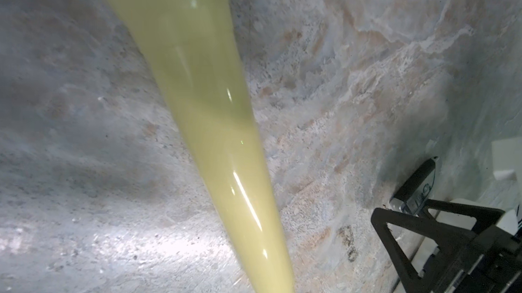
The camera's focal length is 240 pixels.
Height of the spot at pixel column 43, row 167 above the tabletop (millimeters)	0
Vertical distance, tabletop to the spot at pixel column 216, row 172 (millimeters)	29
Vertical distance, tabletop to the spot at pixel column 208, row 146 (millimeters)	29
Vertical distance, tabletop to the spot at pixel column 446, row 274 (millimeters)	77
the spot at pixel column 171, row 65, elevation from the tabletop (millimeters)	29
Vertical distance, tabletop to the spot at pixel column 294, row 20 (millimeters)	0
